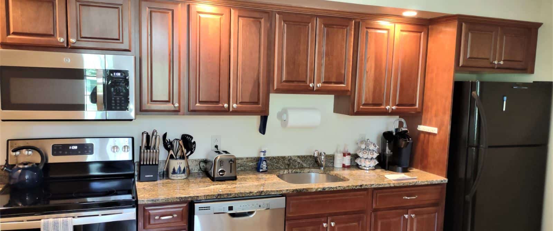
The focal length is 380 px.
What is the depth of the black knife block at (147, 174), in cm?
255.7
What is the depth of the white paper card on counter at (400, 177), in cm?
288.9
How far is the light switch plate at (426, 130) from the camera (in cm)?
308.4
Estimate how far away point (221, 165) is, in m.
2.654
